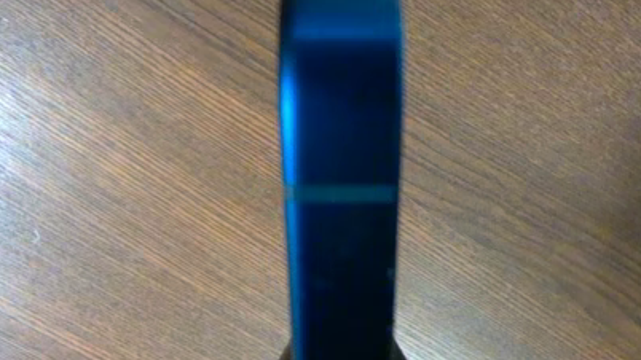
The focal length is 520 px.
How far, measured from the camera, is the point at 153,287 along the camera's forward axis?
275mm

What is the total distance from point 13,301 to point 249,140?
0.157 meters

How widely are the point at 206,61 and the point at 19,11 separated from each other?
8.8 centimetres

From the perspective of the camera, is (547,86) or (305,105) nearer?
(305,105)

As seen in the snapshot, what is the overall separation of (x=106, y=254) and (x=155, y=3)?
12.8cm

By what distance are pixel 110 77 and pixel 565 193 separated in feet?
0.740

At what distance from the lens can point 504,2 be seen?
22.7cm

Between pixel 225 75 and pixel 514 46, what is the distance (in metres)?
0.134

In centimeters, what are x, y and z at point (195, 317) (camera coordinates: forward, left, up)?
(27.8, 6.6, -7.3)

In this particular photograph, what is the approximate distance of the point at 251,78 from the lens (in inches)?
9.59

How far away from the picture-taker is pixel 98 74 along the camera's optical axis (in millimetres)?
248

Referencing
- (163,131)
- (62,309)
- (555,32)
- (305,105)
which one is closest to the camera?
(305,105)

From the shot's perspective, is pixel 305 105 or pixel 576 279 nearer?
pixel 305 105

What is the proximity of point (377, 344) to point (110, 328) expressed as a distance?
0.258 m

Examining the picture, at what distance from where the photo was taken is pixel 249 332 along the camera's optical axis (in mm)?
279

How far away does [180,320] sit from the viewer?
0.279m

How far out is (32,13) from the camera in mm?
243

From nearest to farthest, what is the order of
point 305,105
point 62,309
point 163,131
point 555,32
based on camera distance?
1. point 305,105
2. point 555,32
3. point 163,131
4. point 62,309

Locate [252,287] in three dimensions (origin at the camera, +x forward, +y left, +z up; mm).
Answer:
(271, 35, -56)

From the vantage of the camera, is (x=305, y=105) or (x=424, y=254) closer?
(x=305, y=105)

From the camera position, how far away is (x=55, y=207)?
26.7 centimetres

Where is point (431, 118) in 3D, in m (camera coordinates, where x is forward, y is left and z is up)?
(0.243, -0.053, 0.029)

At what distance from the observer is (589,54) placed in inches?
9.07
